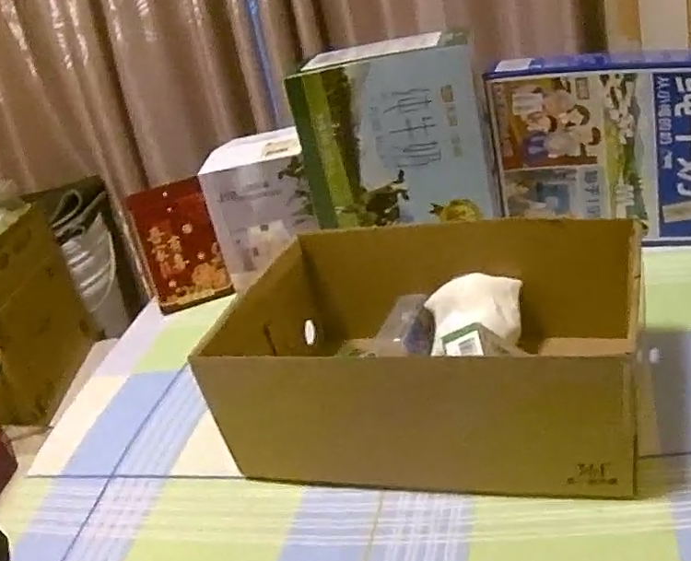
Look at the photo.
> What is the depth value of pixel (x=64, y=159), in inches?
It's roughly 77.6 in from the lens.
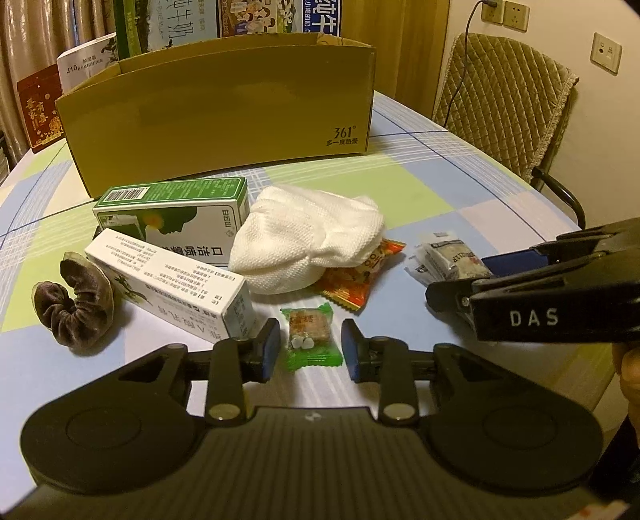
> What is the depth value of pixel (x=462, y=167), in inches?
It's roughly 13.3 in from the lens.
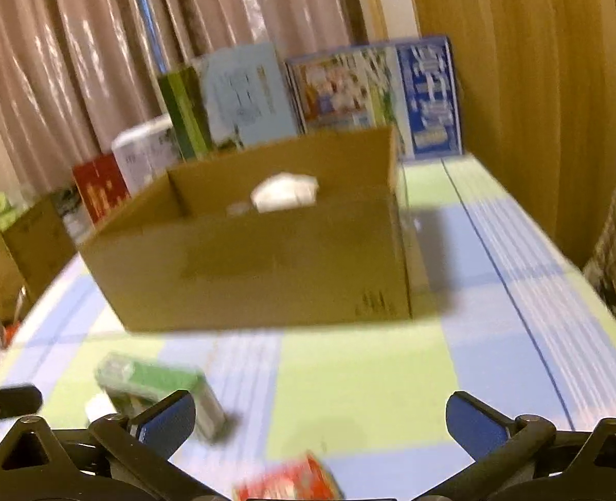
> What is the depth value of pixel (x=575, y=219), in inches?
It's roughly 32.1 in from the lens.
